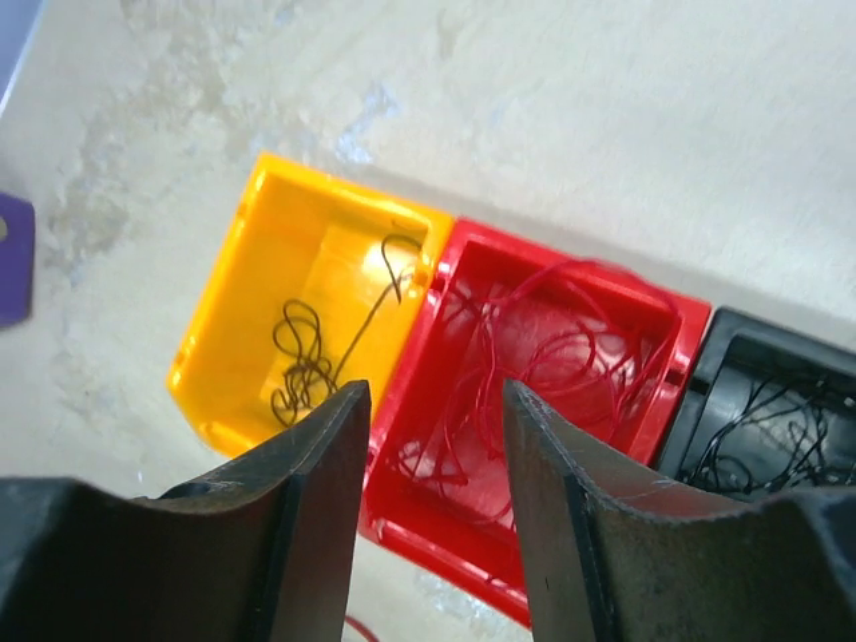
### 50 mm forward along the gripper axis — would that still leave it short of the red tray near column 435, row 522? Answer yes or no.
no

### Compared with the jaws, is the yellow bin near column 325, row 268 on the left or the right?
left

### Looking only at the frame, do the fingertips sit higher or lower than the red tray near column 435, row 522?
higher

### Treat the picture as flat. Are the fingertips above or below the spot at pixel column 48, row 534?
above

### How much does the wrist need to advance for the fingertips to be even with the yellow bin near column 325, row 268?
6.9 in

